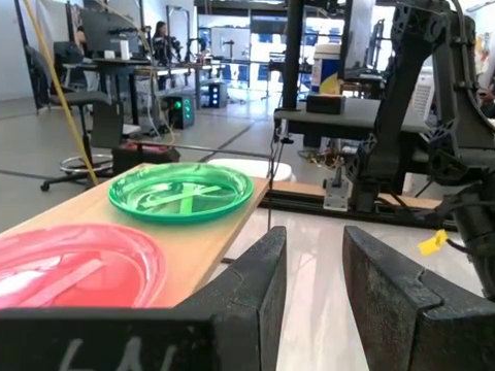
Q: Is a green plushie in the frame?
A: no
Q: In the direction the gripper is pointing, how far off is the pink plate near [51, 272] (mm)? Roughly is fine.
A: ~120 mm
